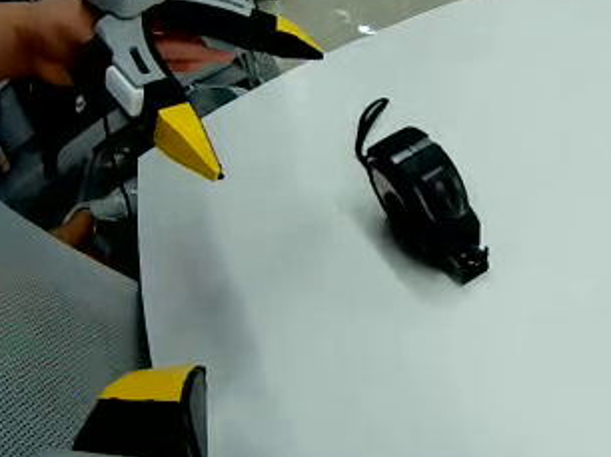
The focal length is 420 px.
**Question:** Find the distance between the spot at pixel x=472, y=192 and the camera.
**Answer:** That's 33.5 centimeters.

**Question:** Give me the depth of the spot at pixel x=248, y=152.
**Answer:** 50.9 centimeters.

**Question:** So how far away from us is the spot at pixel x=212, y=256 in this picture?
**Answer:** It's roughly 40.5 centimeters from the lens.

